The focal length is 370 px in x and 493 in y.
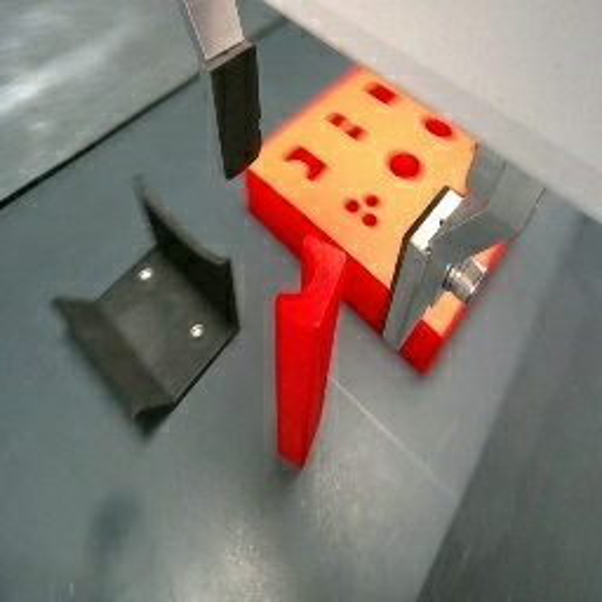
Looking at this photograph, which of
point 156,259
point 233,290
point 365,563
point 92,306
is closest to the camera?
point 365,563

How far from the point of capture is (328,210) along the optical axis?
341mm

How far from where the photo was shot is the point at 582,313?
31.4 cm

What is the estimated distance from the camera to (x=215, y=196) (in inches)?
16.62

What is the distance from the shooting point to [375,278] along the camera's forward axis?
30.8 centimetres

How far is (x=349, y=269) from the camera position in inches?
12.94

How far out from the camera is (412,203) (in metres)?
0.35

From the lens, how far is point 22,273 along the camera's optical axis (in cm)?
36.7

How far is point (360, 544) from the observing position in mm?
261

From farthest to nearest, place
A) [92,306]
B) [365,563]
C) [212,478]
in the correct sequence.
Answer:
[92,306] > [212,478] > [365,563]

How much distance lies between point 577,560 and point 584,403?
0.09 meters

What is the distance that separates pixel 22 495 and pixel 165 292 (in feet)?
0.53

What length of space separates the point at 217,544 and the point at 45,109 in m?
0.42

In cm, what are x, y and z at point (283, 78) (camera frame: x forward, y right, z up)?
(53.8, -1.6, 24.6)

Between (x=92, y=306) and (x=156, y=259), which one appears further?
(x=156, y=259)

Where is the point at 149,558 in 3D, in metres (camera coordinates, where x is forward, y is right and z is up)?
(0.255, -0.101, -0.135)

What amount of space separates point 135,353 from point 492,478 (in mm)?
294

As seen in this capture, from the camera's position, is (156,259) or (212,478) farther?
(156,259)

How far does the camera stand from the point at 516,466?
259 millimetres

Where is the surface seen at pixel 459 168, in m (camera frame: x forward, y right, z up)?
(0.372, 0.169, 0.102)

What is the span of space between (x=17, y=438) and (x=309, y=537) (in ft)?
0.78

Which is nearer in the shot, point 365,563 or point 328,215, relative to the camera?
point 365,563

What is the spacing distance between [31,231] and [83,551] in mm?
270
